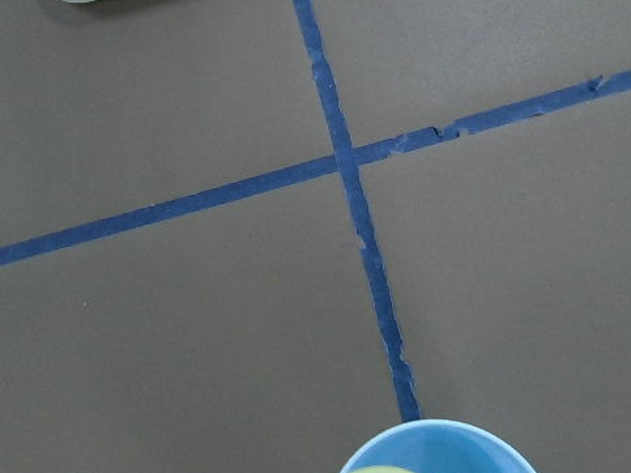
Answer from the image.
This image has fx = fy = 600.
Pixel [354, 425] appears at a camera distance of 11 in.
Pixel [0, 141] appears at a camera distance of 14 in.
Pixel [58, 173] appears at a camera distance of 13 in.
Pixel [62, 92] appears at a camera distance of 14 in.
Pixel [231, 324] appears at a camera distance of 12 in.
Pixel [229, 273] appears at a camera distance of 12 in.
